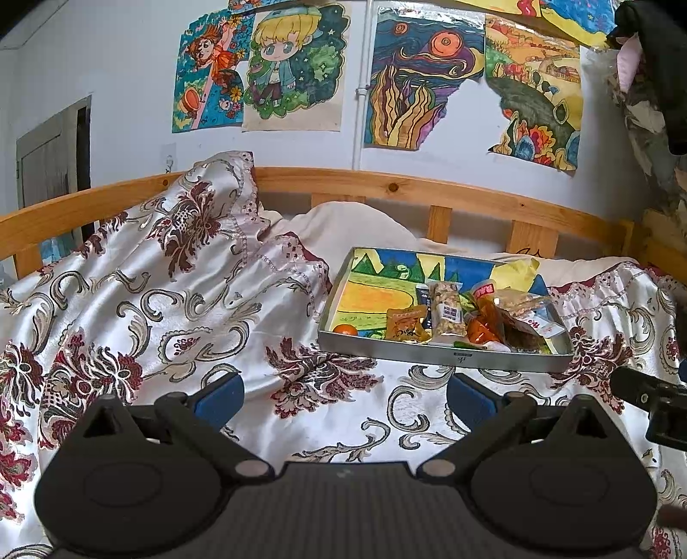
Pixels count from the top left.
[request] Could you check which is nearer to the camera, the spot at (254,369) or the satin bedspread located at (171,310)?
[reply] spot at (254,369)
[request] The satin bedspread located at (171,310) is how far from the spot at (108,401) (metres)? Leave out the unit.
[reply] 0.344
[request] Can you tell me which is farther away, the spot at (418,416) or the spot at (300,149)?
[reply] spot at (300,149)
[request] camera distance: the spot at (108,401) less than the spot at (310,300)? Reply YES or NO.
[reply] YES
[request] Range to the spot at (138,306) (metres)? Leave out the unit.
[reply] 0.329
[request] If I drew a straight line from the spot at (300,149) to the spot at (254,369), how long would it be (metres)? Leave out the unit.
[reply] 0.572
[request] How much distance separates the camera from the spot at (251,265) (metres)? Leave out the unit.
[reply] 0.474
